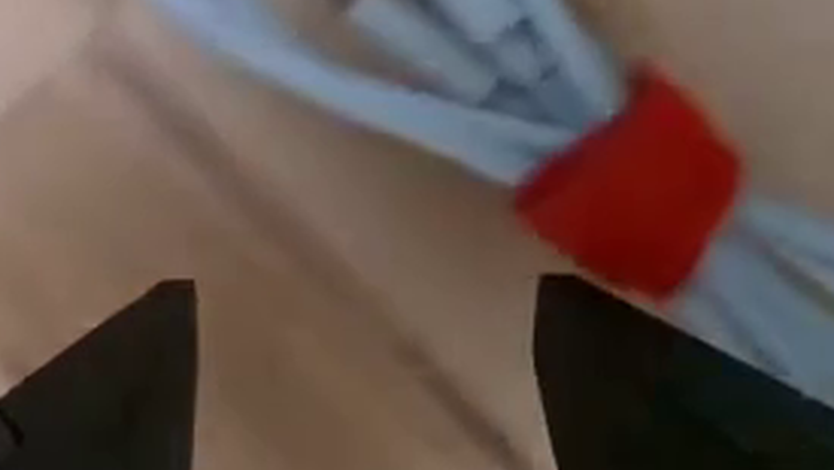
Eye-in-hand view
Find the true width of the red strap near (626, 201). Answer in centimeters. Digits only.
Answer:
2.0
